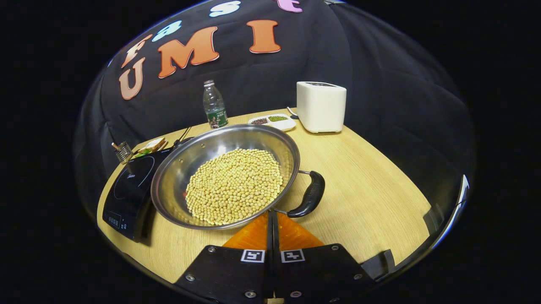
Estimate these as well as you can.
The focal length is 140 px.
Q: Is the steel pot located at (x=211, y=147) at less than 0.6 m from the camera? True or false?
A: true
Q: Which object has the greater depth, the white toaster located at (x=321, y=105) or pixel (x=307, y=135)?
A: pixel (x=307, y=135)
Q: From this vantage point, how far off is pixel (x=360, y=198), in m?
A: 0.179 m
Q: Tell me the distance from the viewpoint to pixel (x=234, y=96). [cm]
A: 61.6 cm
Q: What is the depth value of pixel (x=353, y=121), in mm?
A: 672 mm
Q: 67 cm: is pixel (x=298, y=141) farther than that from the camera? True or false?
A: false
